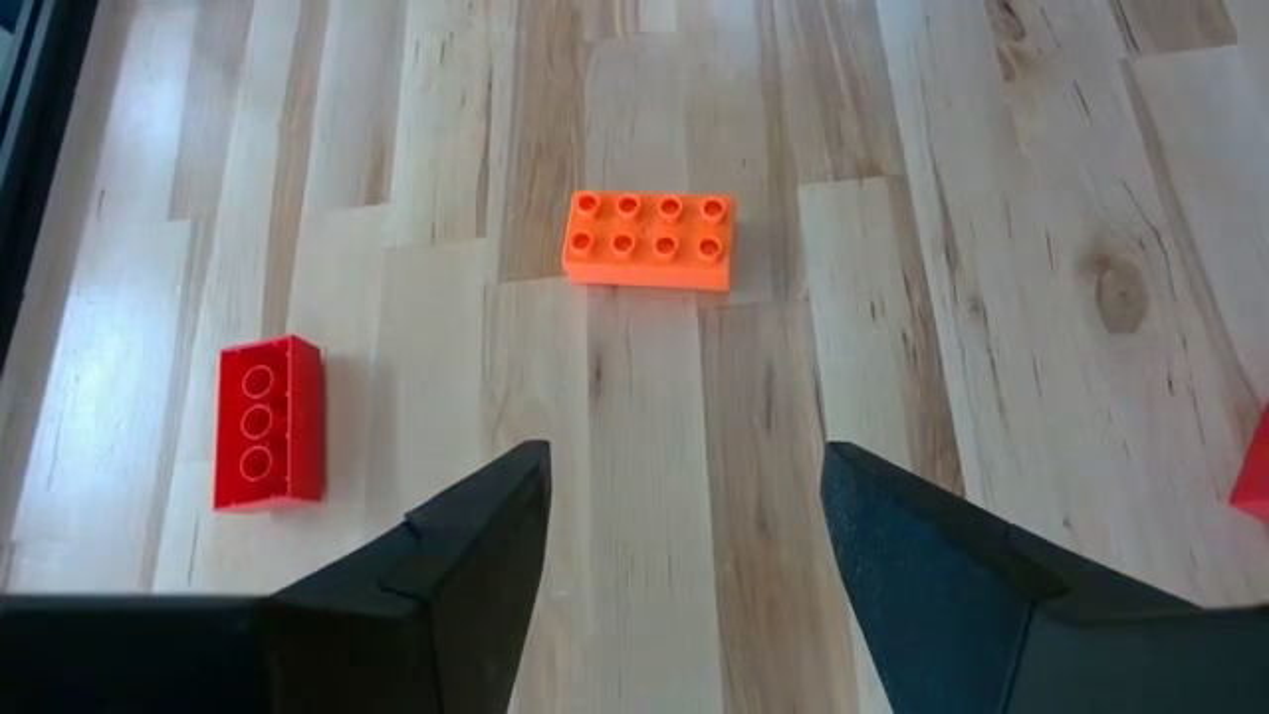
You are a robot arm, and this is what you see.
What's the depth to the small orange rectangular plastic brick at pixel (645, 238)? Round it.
Estimated at 10 inches.

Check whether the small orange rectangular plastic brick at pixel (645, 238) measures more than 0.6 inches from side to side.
Yes

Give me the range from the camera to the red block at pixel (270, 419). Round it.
I'd estimate 10 inches.

